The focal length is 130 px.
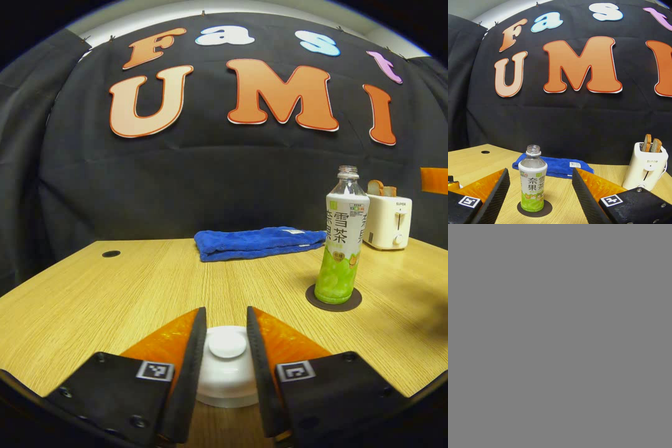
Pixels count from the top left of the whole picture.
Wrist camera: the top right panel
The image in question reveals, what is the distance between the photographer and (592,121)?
508 mm

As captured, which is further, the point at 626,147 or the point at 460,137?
the point at 460,137

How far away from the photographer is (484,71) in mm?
758

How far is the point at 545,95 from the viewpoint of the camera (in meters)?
0.580

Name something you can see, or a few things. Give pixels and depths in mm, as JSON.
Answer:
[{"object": "bottle", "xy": [532, 183], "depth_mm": 184}]

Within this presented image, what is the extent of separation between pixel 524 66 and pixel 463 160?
0.642m

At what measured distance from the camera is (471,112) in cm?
75.9

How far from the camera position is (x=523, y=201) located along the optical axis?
19.3cm

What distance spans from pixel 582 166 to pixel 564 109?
0.924 feet

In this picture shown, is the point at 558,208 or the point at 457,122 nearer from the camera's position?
the point at 558,208

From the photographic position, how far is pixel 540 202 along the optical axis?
0.655 ft

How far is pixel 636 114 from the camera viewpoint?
438 millimetres

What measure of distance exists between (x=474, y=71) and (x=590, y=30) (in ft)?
3.020

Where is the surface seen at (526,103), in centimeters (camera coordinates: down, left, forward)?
(-5.1, 16.9, 61.8)

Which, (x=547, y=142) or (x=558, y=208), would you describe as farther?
(x=547, y=142)

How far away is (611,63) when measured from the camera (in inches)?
18.35

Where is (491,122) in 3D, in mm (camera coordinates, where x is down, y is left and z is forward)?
(73, 428, 705)

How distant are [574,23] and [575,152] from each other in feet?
2.552
